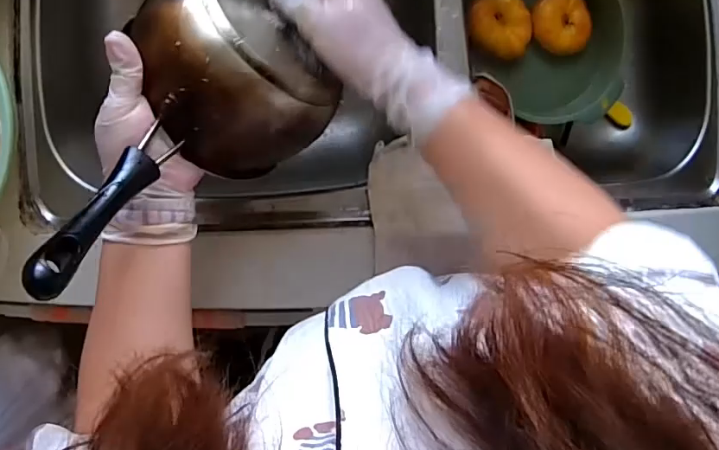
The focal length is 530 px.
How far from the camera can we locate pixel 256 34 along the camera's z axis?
12.93 inches

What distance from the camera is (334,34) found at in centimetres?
34.2

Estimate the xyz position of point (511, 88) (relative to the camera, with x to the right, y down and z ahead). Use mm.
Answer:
(185, -158, 603)

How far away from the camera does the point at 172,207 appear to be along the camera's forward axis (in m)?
0.343

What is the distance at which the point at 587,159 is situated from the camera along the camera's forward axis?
628 millimetres

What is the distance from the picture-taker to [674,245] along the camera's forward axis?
0.950ft

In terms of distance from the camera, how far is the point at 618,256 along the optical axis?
27.6cm

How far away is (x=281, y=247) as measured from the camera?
0.482 metres

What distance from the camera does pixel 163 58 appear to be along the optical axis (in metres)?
0.311

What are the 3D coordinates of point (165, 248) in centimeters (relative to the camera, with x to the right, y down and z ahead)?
(-12.9, 1.7, 33.9)

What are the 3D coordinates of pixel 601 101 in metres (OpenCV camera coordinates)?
(0.283, -0.136, 0.559)

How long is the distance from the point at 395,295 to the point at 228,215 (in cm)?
35.8

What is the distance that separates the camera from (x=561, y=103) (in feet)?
1.899
